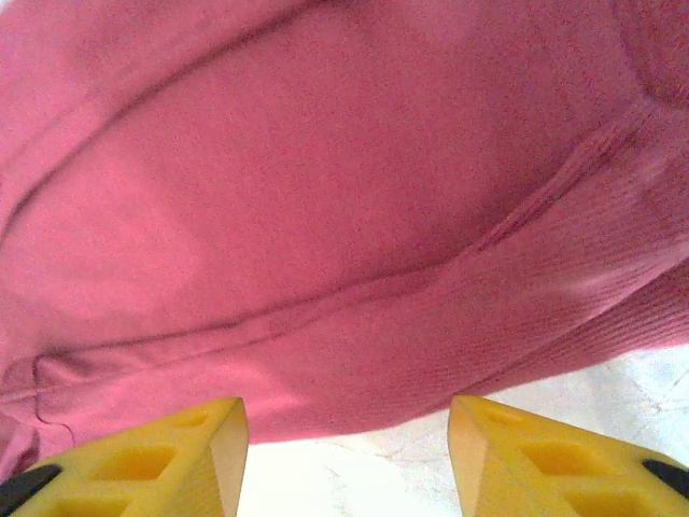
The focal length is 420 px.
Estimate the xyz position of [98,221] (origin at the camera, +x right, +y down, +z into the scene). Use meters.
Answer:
(-0.118, -0.019, 0.205)

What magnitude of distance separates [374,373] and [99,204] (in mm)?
151

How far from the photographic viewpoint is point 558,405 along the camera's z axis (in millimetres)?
142

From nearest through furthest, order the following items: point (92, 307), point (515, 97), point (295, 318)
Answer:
point (515, 97) < point (295, 318) < point (92, 307)

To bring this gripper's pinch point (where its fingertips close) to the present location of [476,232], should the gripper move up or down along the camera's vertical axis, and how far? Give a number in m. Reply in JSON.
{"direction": "up", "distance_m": 0.044}

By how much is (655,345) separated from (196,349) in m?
0.18

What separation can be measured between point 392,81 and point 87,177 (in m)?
0.15

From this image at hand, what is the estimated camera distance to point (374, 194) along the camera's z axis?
146 mm

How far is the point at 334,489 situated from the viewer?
19.6 cm

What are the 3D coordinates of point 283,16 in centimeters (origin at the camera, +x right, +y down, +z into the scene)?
(-1.9, -8.1, 14.1)

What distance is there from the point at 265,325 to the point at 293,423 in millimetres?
49

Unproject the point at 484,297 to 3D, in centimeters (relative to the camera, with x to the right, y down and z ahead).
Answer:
(4.9, 1.3, 14.1)

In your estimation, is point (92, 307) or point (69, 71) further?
point (92, 307)

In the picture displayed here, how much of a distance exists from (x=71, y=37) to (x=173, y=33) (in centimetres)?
5.6

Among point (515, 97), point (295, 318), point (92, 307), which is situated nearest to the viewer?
point (515, 97)

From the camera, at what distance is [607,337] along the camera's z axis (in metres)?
0.13

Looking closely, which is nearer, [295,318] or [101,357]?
[295,318]

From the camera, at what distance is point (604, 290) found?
12.6cm

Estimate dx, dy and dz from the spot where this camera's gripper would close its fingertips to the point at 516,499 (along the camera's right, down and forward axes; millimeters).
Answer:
(23, -2, -34)

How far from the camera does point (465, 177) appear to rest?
0.13m

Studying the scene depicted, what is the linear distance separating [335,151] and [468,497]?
110 mm

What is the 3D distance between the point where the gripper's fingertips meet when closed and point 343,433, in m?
0.10

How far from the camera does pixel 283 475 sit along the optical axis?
20.7 cm

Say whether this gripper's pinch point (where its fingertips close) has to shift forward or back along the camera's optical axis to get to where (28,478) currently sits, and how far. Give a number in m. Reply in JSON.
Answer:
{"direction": "back", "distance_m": 0.032}

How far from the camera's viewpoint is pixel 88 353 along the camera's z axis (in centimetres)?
23.8

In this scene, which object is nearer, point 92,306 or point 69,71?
point 69,71

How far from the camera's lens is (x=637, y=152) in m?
0.11
